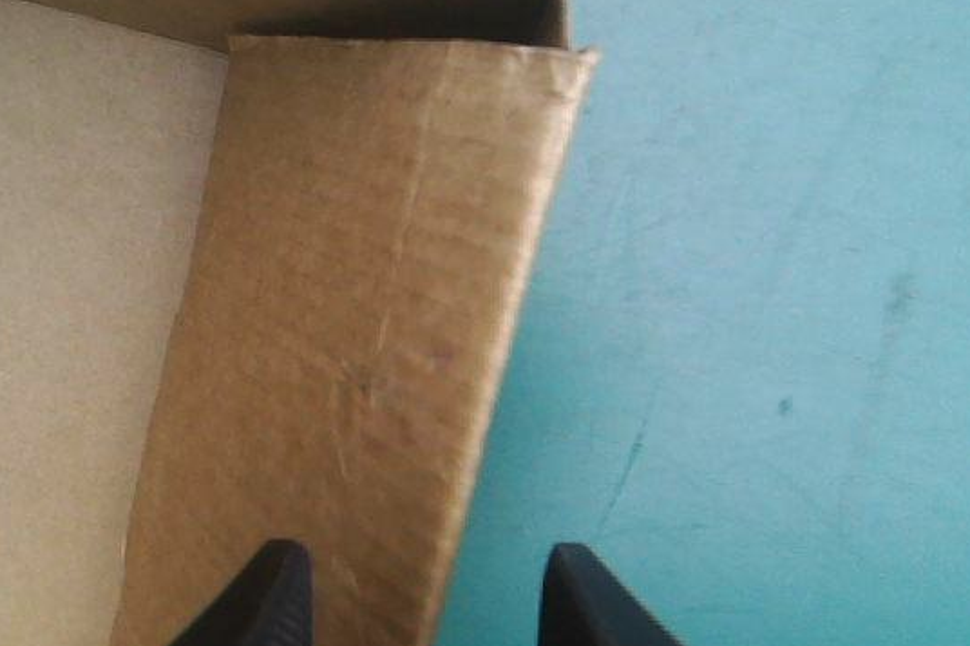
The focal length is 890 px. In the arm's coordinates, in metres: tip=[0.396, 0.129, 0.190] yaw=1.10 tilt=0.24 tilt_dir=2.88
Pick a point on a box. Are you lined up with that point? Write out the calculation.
Box: at (152, 341)
Spot straight below the gripper: (424, 605)
Gap right in the picture ~ -0.071 m
Gap up in the picture ~ 0.025 m
Picture right, in the arm's axes = (cos(yaw), sin(yaw)) = (cos(1.10), sin(1.10)) = (0.454, 0.891)
Picture up, in the arm's axes = (-sin(yaw), cos(yaw)) = (-0.891, 0.454)
Move = gap right * picture right + gap up * picture up = -0.071 * (0.454, 0.891) + 0.025 * (-0.891, 0.454) = (-0.055, -0.052) m
Goal = tip + move = (0.396, 0.129) + (-0.055, -0.052) = (0.341, 0.077) m
Distance to move = sqrt((-0.055)**2 + (-0.052)**2) = 0.076 m
Lined up (within 0.02 m)? 0.076 >= 0.02, so no
